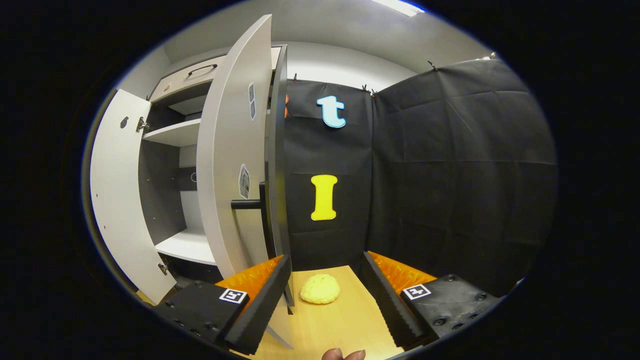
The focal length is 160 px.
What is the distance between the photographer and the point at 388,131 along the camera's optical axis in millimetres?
929

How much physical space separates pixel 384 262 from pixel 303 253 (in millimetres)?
1005

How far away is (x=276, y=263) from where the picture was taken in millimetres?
127

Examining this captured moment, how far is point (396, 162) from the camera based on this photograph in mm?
881

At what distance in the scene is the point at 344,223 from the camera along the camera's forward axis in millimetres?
1067

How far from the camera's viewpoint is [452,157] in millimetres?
522

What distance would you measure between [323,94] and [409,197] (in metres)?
0.949

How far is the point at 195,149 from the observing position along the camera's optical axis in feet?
1.782

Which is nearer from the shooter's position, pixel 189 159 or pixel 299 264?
pixel 189 159

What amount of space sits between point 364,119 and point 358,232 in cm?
95.1

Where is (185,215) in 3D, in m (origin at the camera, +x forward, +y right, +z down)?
(0.549, -0.645, 0.170)

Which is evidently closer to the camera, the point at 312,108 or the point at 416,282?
the point at 416,282

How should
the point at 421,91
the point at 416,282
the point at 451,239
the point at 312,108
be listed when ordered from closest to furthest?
the point at 416,282, the point at 451,239, the point at 421,91, the point at 312,108

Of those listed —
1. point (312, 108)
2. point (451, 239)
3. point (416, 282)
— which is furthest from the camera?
point (312, 108)

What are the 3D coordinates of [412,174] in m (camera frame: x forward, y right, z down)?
(0.770, 0.497, -0.060)

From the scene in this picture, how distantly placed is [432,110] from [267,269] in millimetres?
928

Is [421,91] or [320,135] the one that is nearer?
[421,91]

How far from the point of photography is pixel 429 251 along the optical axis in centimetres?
60.5

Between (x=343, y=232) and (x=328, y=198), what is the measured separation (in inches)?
12.09

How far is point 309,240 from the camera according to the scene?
1.000 metres

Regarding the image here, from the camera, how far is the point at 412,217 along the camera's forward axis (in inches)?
29.67

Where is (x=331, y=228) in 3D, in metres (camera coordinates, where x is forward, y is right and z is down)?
(1.044, 0.074, 0.341)

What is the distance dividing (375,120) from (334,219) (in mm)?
863
